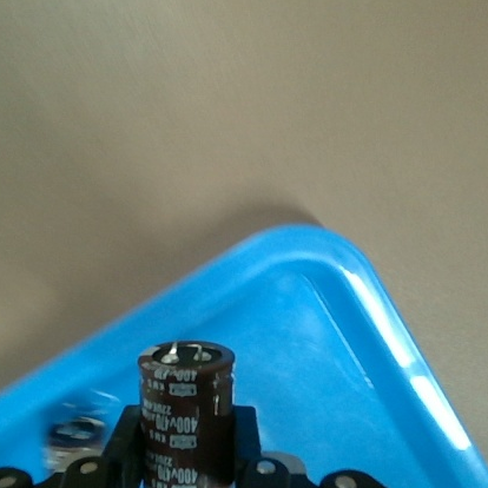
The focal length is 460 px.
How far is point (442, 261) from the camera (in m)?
0.22
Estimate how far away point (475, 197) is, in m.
0.21
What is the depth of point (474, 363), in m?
0.23
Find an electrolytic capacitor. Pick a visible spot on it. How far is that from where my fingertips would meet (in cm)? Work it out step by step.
Where the fingertips would meet: pixel (188, 448), depth ≈ 16.4 cm
Electrolytic capacitor: pixel (186, 419), depth ≈ 13.2 cm
Ahead = object depth - fingertip depth = 13.2 - 16.4 = -3.2 cm
Right of the fingertips ≈ 0.2 cm
Down from the fingertips ≈ -2.1 cm
Straight-line distance = sqrt(ahead^2 + right^2 + down^2) = sqrt((-3.2)^2 + 0.2^2 + (-2.1)^2) = 3.8 cm
